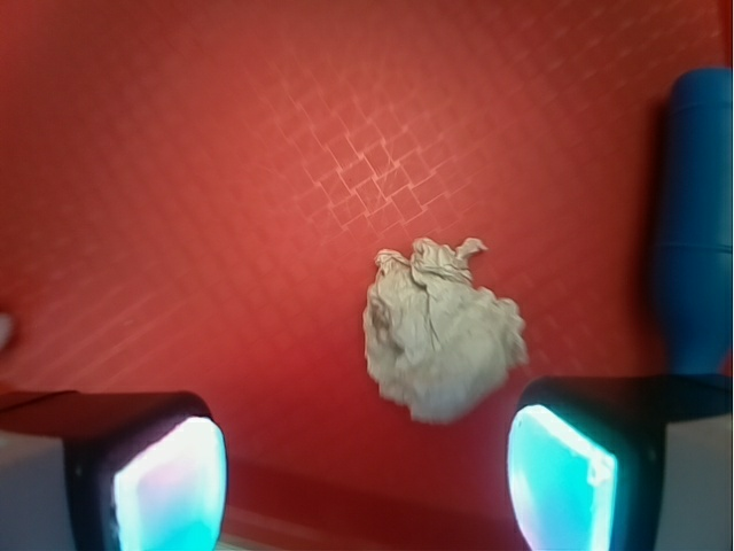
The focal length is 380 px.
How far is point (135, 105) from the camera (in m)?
0.13
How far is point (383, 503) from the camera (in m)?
0.13
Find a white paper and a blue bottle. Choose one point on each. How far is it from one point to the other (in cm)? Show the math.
White paper: pixel (443, 331), depth ~ 10.2 cm
Blue bottle: pixel (693, 218), depth ~ 9.9 cm
Offset in the image plane ~ 8.0 cm
Depth offset = 10.2 - 9.9 = 0.3 cm
Distance = sqrt(offset in the image plane**2 + depth offset**2) = sqrt(8.0**2 + 0.3**2) = 8.0 cm
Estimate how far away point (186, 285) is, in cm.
12.9
